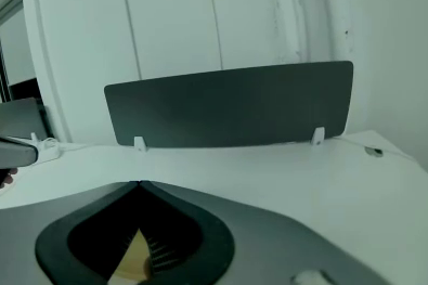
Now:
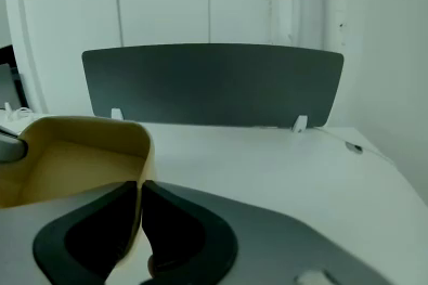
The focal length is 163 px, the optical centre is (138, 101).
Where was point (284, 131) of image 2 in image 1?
[303, 145]
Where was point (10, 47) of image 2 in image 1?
[34, 80]
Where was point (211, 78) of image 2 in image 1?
[227, 102]
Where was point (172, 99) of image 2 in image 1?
[192, 125]
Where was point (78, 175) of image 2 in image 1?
hidden
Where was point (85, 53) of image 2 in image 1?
[107, 87]
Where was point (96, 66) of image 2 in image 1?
[119, 99]
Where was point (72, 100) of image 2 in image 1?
[95, 130]
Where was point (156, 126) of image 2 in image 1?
[179, 151]
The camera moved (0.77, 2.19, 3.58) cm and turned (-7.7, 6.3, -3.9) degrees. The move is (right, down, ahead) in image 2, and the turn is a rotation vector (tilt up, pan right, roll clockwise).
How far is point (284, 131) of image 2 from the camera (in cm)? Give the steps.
Same point in image 1: (303, 145)
Lens distortion: too large to triangulate
Depth: about 40.9 cm
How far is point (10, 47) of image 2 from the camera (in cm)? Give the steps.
Same point in image 1: (34, 80)
Lens distortion: too large to triangulate
Depth: about 93.5 cm
